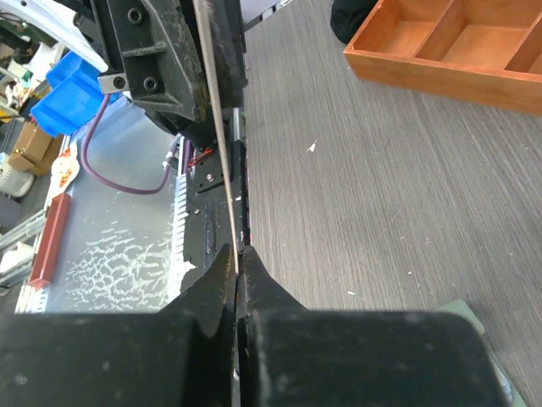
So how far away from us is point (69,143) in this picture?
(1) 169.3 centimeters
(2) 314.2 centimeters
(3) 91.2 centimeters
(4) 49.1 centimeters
(3)
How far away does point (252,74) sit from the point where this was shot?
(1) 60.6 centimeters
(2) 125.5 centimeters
(1)
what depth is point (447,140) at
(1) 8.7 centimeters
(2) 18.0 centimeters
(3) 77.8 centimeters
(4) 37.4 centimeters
(4)
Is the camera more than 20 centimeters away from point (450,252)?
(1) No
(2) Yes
(2)
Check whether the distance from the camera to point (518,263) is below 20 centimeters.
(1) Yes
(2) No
(2)
